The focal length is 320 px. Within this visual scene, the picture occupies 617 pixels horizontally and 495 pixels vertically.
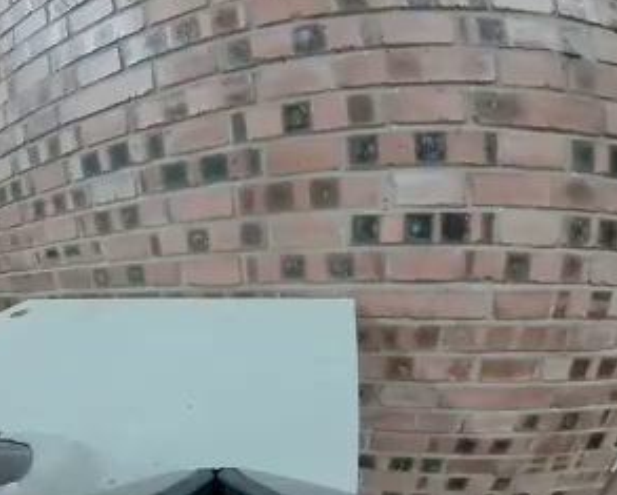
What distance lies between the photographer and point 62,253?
22.97 inches

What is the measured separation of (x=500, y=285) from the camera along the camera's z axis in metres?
0.512

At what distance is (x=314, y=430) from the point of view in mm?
227

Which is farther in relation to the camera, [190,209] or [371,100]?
[190,209]

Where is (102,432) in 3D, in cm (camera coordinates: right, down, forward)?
(-17.4, 15.9, 20.3)

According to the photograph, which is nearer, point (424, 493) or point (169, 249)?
point (169, 249)

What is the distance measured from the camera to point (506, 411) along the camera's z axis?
549mm

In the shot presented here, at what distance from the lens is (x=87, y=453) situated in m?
0.177

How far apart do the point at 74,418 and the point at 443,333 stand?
55.4 cm

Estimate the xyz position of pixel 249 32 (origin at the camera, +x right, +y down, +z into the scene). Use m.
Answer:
(-0.075, -0.347, 0.476)

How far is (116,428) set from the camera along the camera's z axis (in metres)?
0.211

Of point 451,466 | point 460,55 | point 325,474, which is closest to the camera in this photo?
point 325,474

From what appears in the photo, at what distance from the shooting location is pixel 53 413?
218 millimetres

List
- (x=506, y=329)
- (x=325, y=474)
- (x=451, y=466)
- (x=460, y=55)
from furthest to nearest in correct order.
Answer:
1. (x=451, y=466)
2. (x=506, y=329)
3. (x=460, y=55)
4. (x=325, y=474)

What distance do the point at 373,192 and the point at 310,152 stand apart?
113 mm

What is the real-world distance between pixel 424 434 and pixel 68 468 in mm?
629

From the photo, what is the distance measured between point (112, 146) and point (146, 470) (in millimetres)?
570

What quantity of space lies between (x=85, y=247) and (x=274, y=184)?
0.431 meters

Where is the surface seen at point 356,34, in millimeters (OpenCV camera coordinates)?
(85, -319, 466)

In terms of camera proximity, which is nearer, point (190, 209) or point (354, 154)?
point (354, 154)

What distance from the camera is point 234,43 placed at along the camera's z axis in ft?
1.576

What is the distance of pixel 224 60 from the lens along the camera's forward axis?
48.7cm

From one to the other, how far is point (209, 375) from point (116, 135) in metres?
0.487
